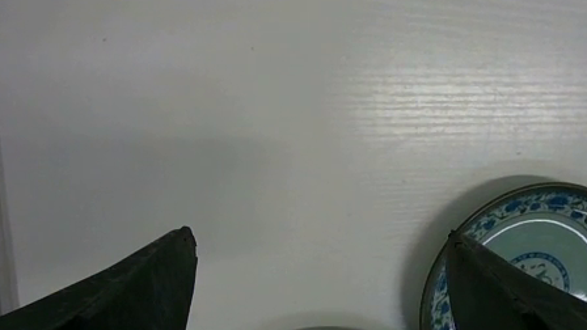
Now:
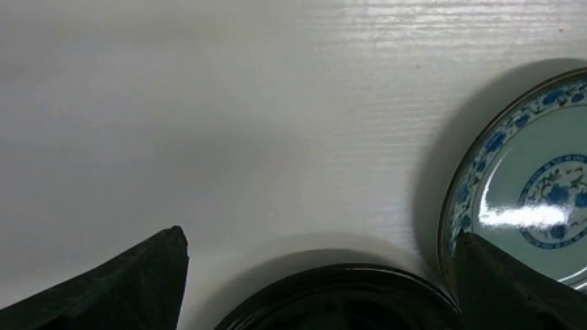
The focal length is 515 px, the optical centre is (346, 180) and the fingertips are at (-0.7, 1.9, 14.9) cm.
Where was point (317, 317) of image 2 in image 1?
out of view
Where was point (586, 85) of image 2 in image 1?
[540, 197]
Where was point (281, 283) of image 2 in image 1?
out of view
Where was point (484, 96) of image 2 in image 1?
[458, 203]
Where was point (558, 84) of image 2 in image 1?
[518, 195]
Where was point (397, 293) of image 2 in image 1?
out of view
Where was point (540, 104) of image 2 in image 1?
[503, 211]
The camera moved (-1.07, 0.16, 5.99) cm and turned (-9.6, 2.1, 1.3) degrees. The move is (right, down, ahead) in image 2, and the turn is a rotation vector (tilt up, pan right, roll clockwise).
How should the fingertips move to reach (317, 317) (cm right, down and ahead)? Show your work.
Same point in image 1: out of view, so can't triangulate
Estimated depth ≈ 24.6 cm
Right of the camera = (x - centre x) * depth / focal length = (317 - 346) * 24.6 / 515 = -1.4 cm
Down from the camera = (y - centre y) * depth / focal length = (317 - 180) * 24.6 / 515 = 6.5 cm
Offset = (right, down, depth) - fingertips = (-1.4, 6.5, 24.6) - (-0.7, 1.9, 14.9) = (-0.7, 4.6, 9.7) cm
Between the fingers? no
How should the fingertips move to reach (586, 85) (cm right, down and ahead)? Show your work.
Same point in image 1: (540, 197)
Lens distortion: small
Corrected for the turn = (540, 197) rotated by (9.6, -2.1, -1.3) degrees = (520, 106)
Disparity in x = 520 - 586 = -66 px
Pixels from centre = 520 - 346 = 174 px
Depth = (focal length * move right - pixels from centre * move ahead) / disparity = (515 * (-1.07) - 174 * 5.99) / (-66) = (-551.05 - 1042.26) / (-66) = -1593.31 / (-66) = 24.1 cm
Right of the camera = (x - centre x) * depth / focal length = (586 - 346) * 24.1 / 515 = 11.2 cm
Down from the camera = (y - centre y) * depth / focal length = (85 - 180) * 24.1 / 515 = -4.4 cm
Offset = (right, down, depth) - fingertips = (11.2, -4.4, 24.1) - (-0.7, 1.9, 14.9) = (11.9, -6.3, 9.2) cm
Between the fingers? no
